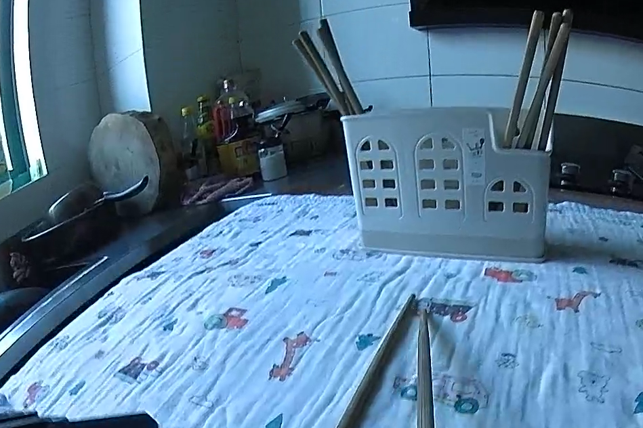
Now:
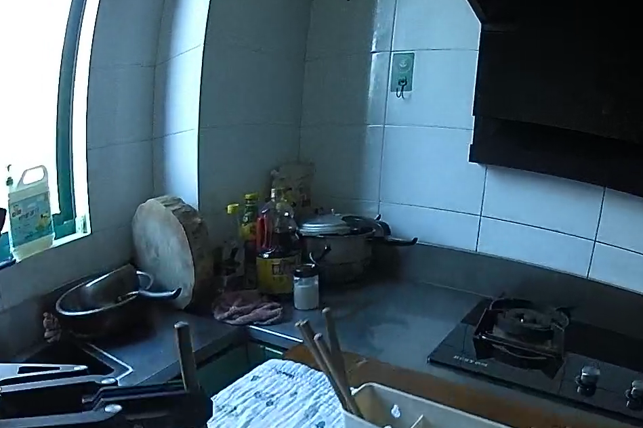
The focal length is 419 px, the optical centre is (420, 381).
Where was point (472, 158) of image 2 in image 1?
[413, 24]
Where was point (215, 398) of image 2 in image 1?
[198, 235]
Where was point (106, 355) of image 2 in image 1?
[77, 264]
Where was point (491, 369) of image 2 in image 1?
hidden
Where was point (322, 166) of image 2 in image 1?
[267, 69]
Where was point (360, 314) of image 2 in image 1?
[330, 170]
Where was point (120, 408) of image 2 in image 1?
moved
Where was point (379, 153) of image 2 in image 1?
hidden
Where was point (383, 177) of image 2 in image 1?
hidden
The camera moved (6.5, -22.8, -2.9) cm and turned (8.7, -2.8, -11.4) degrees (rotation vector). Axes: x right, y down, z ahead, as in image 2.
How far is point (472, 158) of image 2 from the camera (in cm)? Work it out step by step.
In image 1: (413, 24)
Lens distortion: too large to triangulate
Depth by eye ~ 97.8 cm
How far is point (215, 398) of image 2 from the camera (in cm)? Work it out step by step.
In image 1: (198, 235)
Lens distortion: too large to triangulate
Depth by eye ~ 63.1 cm
